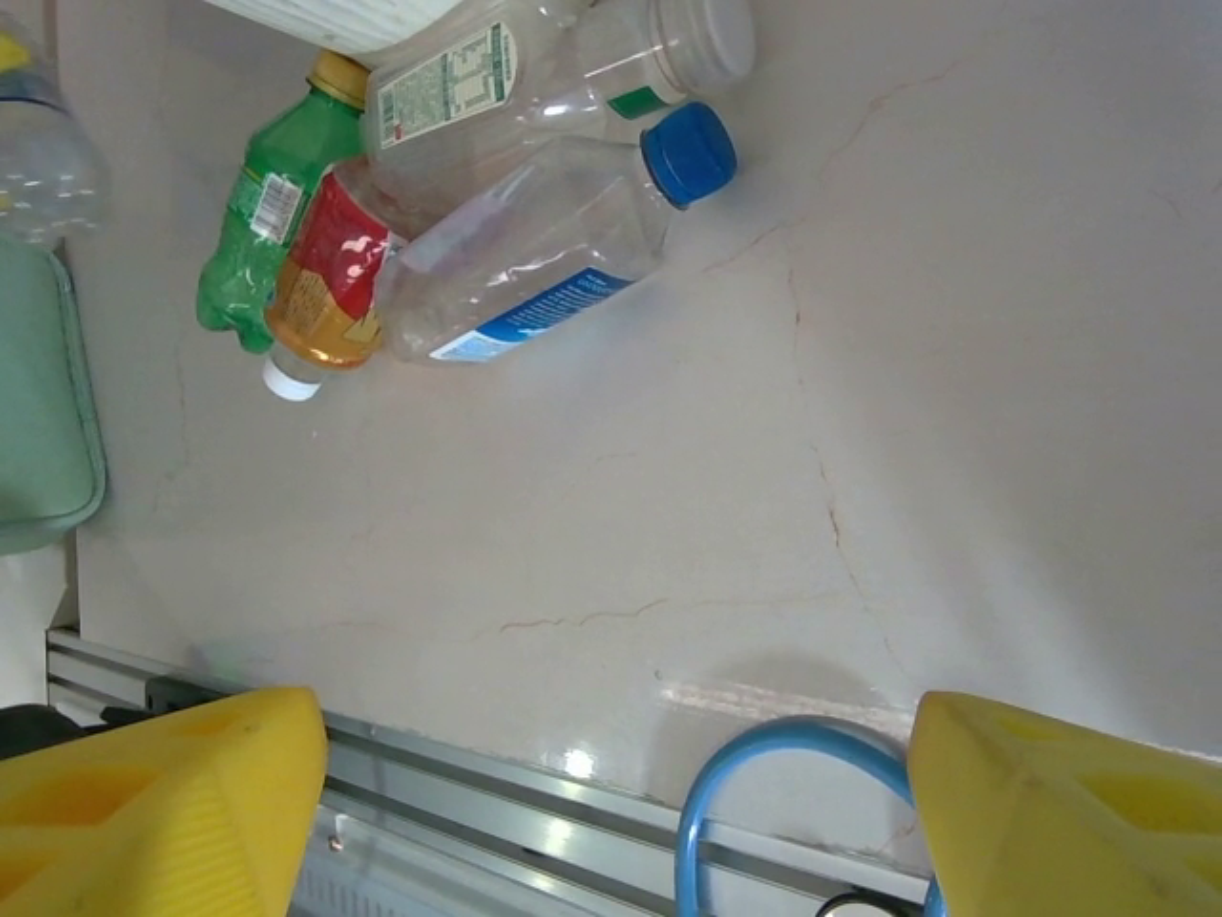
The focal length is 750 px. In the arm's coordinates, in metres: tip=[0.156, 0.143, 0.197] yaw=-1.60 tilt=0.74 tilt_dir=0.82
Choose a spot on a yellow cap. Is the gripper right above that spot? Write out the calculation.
Yellow cap: pixel (337, 75)
Going straight down, the gripper lands at: (935, 558)
Gap right in the image ≈ -0.261 m
Gap up in the image ≈ 0.216 m
Image right, in the arm's axes = (cos(yaw), sin(yaw)) = (cos(-1.60), sin(-1.60)) = (-0.029, -1.000)
Image up, in the arm's axes = (-sin(yaw), cos(yaw)) = (1.000, -0.029)
Move = gap right · image right + gap up · image up = -0.261 · (-0.029, -1.000) + 0.216 · (1.000, -0.029) = (0.224, 0.255) m
New position = tip + move = (0.156, 0.143) + (0.224, 0.255) = (0.380, 0.398) m
Distance to move = √(0.224² + 0.255²) = 0.339 m
Lined up (within 0.02 m)? 0.339 ≥ 0.02, so no
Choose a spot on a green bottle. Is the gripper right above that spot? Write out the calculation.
Green bottle: pixel (316, 134)
Going straight down, the gripper lands at: (935, 558)
Gap right in the image ≈ -0.278 m
Gap up in the image ≈ 0.192 m
Image right, in the arm's axes = (cos(yaw), sin(yaw)) = (cos(-1.60), sin(-1.60)) = (-0.029, -1.000)
Image up, in the arm's axes = (-sin(yaw), cos(yaw)) = (1.000, -0.029)
Move = gap right · image right + gap up · image up = -0.278 · (-0.029, -1.000) + 0.192 · (1.000, -0.029) = (0.200, 0.272) m
New position = tip + move = (0.156, 0.143) + (0.200, 0.272) = (0.356, 0.415) m
Distance to move = √(0.200² + 0.272²) = 0.338 m
Lined up (within 0.02 m)? 0.338 ≥ 0.02, so no
